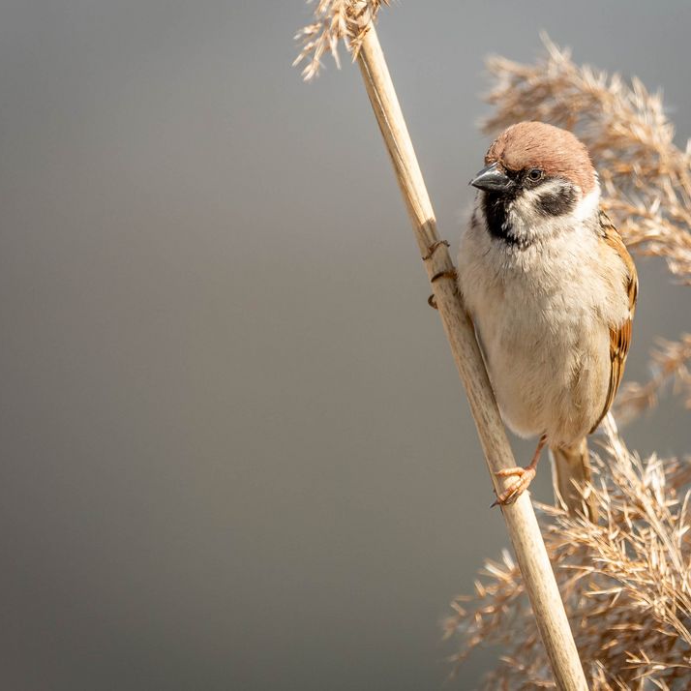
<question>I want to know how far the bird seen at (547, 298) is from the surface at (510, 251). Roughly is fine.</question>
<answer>19 millimetres</answer>
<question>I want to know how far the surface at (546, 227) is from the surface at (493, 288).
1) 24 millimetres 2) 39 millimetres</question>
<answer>1)</answer>
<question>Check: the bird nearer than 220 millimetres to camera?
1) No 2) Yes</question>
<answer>1)</answer>
